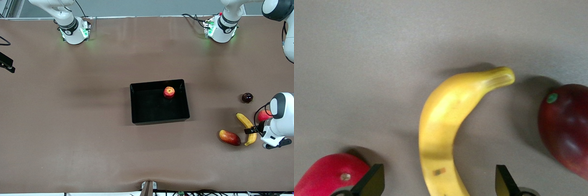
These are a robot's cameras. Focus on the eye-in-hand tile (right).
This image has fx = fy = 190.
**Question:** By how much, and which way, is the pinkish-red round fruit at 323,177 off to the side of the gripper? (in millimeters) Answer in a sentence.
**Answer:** The arm's lateral step to align the jaws with the pinkish-red round fruit at 323,177 is 104 mm left.

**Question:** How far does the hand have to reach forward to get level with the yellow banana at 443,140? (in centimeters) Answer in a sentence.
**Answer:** The fingertips would draw even with the yellow banana at 443,140 after a forward move of 0.6 cm.

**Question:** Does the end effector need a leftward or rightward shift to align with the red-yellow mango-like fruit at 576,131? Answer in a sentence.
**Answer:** To line up with the red-yellow mango-like fruit at 576,131, the gripper must shift right.

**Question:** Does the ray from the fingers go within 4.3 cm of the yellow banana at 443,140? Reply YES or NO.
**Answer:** YES.

